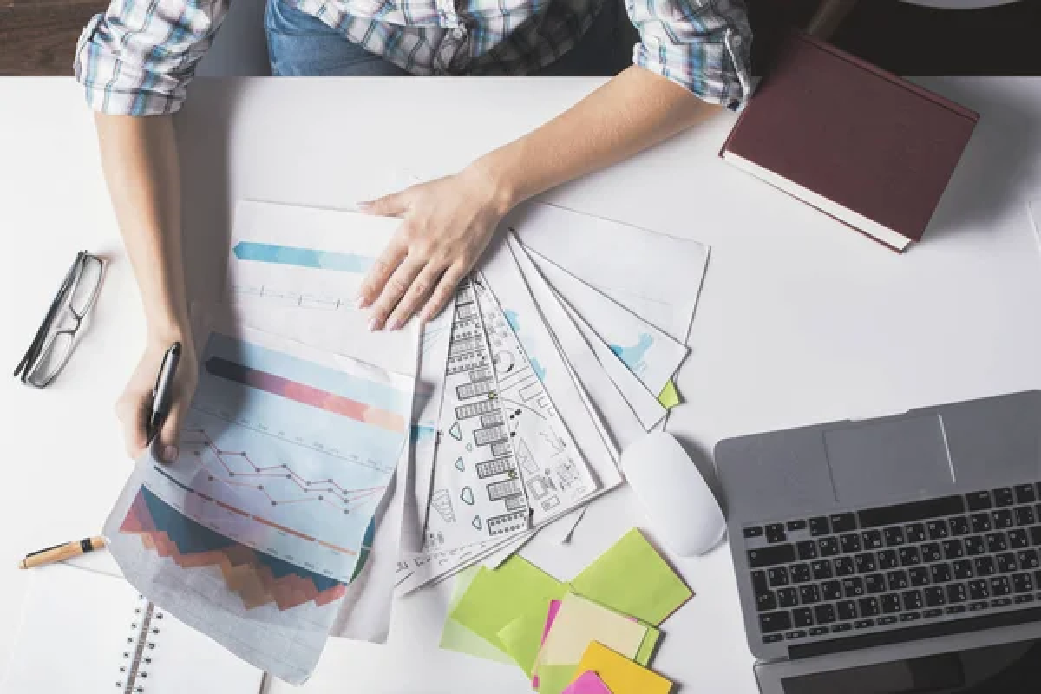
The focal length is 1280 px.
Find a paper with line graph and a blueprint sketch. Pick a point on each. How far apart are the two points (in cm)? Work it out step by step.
Paper with line graph: at (266, 495), depth ≈ 112.3 cm
Blueprint sketch: at (472, 443), depth ≈ 112.8 cm
Offset in the image plane ≈ 18.6 cm
Depth offset = 112.8 − 112.3 = 0.5 cm
Straight-line distance = √(offset in the image plane² + depth offset²) = √(18.6² + 0.5²) = 18.6 cm
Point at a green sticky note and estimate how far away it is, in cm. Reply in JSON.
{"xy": [634, 580], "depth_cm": 110.7}
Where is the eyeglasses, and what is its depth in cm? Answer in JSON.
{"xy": [61, 323], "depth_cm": 117.6}
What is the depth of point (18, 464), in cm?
115.9
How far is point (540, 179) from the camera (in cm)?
115.4
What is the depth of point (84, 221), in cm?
119.9
